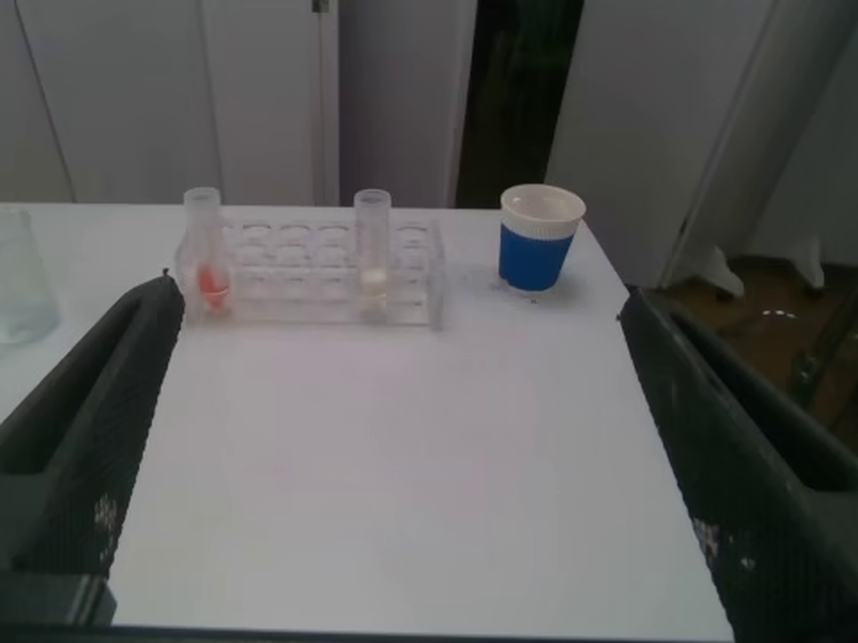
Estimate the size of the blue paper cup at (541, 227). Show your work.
Actual size ≈ 10.0 cm
Edge pixels: (540, 290), (543, 186)
Size in the image = √((543 − 540)² + (290 − 186)²) = 104 px
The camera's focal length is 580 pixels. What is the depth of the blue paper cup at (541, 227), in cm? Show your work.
Depth = focal length × actual size / size in the image = 580 × 10.0 / 104 = 55.8 cm
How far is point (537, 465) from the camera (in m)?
0.414
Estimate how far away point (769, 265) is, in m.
1.855
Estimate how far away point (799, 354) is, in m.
1.067
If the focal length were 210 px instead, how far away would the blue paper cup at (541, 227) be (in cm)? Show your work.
Depth = focal length × actual size / size in the image = 210 × 10.0 / 104 = 20.2 cm
